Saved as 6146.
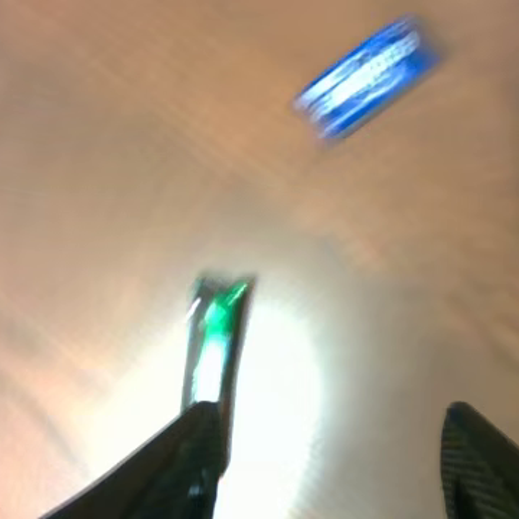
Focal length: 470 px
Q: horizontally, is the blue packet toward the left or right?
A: Right
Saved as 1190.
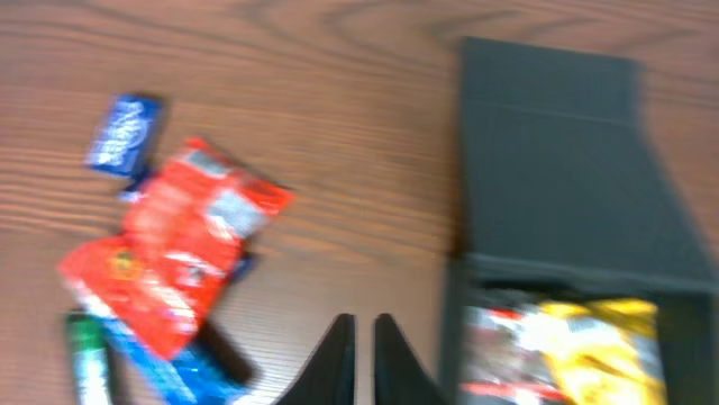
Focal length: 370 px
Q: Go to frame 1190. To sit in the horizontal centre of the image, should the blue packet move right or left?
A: Right
